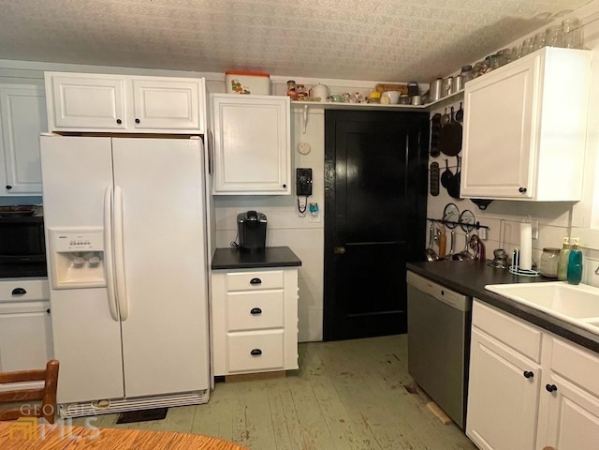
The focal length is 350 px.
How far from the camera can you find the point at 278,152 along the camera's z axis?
2713 millimetres

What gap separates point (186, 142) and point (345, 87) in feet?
5.23

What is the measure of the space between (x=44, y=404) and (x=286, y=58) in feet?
7.88

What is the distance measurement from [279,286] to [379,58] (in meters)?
1.81

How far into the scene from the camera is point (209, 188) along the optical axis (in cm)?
240

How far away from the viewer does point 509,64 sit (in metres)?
1.88

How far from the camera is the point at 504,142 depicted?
193 cm

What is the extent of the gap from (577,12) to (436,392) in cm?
228

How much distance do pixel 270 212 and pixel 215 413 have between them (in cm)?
158

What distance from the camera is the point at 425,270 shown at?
218 cm

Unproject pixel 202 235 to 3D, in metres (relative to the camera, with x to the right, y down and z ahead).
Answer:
(-0.61, 0.07, 2.20)

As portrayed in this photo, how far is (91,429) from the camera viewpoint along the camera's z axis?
3.15ft

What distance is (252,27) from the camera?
6.77ft

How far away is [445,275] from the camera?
2057mm

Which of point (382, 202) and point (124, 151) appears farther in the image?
point (382, 202)

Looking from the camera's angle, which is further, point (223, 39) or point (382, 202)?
point (382, 202)

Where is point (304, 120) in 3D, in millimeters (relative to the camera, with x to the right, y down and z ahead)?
(44, -901, 3010)

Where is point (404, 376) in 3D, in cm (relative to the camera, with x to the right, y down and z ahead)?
(80, 115, 266)

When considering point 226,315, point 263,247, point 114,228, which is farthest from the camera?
point 263,247

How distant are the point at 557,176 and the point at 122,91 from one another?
2510 mm

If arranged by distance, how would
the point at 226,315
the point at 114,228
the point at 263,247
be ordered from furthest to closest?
1. the point at 263,247
2. the point at 226,315
3. the point at 114,228

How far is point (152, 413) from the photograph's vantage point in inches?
87.5
